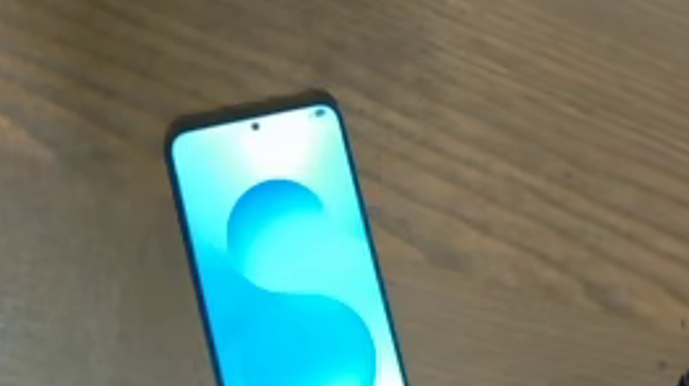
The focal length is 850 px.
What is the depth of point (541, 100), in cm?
39.9
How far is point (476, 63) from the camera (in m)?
0.392
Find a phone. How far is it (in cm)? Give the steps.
Pixel: (293, 306)
Endpoints: (206, 328), (383, 284)
Apparent size = sqrt((383 - 206)^2 + (328 - 284)^2) = 182 px
True size: about 7.4 cm
Distance from the camera = focal length * true size / apparent size = 850 * 7.4 / 182 = 34.6 cm
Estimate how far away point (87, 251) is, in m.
0.325
